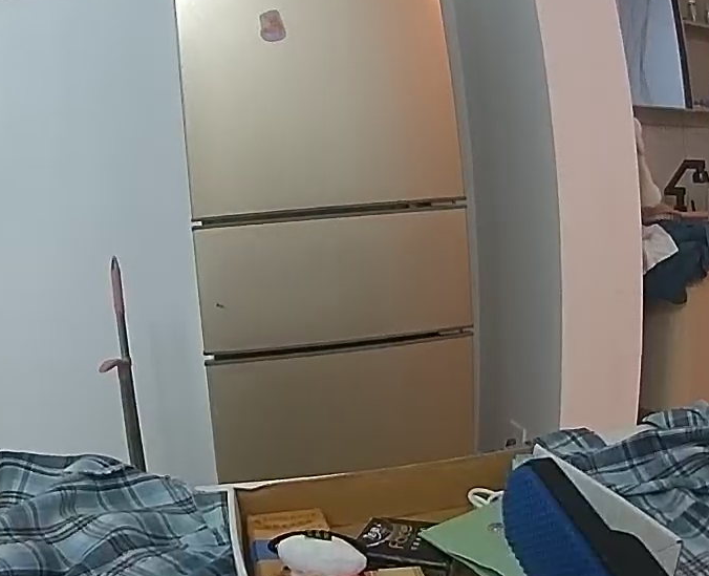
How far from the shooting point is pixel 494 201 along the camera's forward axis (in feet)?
5.566

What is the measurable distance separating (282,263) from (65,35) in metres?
0.952

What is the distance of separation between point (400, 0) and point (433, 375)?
29.03 inches

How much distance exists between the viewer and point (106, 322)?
1.607 meters

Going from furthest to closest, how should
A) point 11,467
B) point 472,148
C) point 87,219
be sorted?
point 472,148 > point 87,219 > point 11,467

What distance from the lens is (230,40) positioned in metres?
1.117

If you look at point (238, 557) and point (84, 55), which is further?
point (84, 55)

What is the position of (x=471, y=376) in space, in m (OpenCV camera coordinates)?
(0.238, 0.176, 1.280)

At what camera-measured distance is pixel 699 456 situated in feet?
1.501

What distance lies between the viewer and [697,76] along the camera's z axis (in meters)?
1.935

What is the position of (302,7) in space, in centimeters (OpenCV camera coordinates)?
(-8.4, -53.0, 114.1)

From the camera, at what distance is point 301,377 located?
3.949 feet

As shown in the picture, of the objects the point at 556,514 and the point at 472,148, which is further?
the point at 472,148

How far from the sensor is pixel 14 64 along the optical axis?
58.35 inches

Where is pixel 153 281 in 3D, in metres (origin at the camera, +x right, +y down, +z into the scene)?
(-0.522, -0.016, 1.626)

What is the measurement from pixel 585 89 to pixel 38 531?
4.568ft

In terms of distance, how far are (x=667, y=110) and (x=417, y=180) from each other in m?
1.211

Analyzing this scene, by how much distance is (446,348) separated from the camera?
1.263 m

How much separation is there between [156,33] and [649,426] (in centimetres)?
150.1

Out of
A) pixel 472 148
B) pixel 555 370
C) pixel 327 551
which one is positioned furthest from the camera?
pixel 472 148

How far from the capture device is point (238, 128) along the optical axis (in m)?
1.137

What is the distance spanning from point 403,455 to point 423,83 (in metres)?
0.730

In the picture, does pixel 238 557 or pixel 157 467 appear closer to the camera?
pixel 238 557
